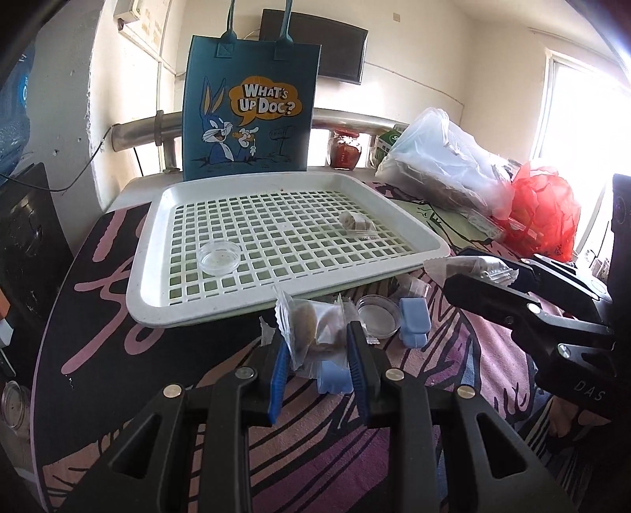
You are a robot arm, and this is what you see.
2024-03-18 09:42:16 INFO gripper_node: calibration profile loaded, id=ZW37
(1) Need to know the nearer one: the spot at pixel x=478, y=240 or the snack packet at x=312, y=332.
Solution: The snack packet at x=312, y=332 is closer to the camera.
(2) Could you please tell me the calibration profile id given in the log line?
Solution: The id is ZW37.
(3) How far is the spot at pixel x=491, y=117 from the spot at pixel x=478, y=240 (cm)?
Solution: Around 240.5 cm.
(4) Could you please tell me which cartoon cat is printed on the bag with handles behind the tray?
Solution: It's a cartoon rabbit, not a cat.
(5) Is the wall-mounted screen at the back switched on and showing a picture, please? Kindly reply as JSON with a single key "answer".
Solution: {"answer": "no"}
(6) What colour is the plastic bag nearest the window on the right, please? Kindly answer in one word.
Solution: Red
